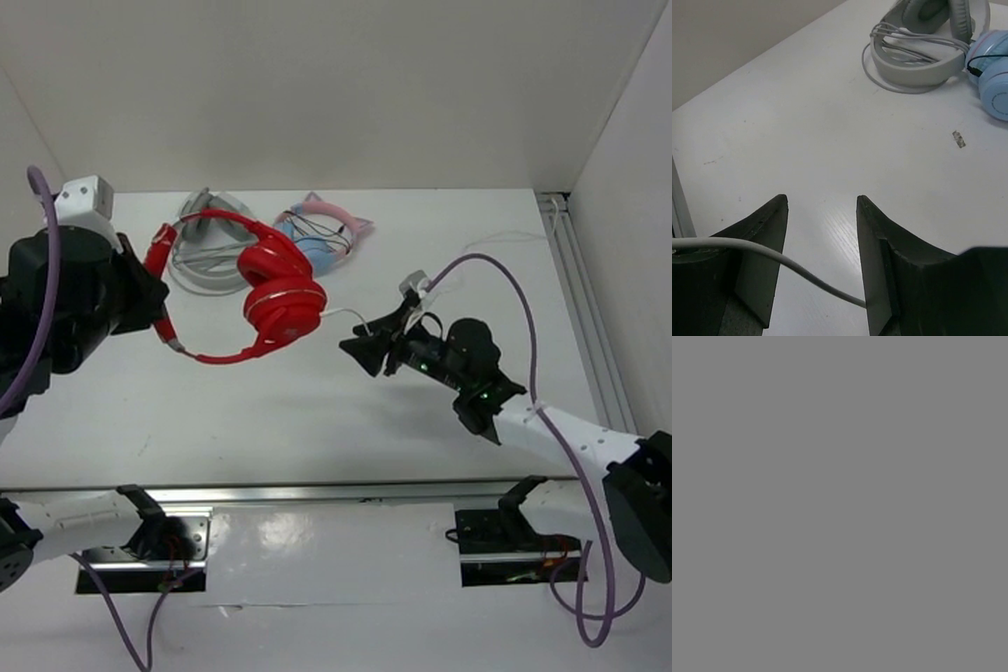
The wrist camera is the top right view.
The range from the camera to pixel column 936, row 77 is 43.1 cm.
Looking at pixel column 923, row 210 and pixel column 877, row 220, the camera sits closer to pixel column 877, row 220.
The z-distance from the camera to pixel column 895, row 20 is 51.7 cm.
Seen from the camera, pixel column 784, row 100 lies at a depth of 54.9 cm.
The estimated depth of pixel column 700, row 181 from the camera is 47.8 cm.
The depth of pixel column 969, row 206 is 32.3 cm.
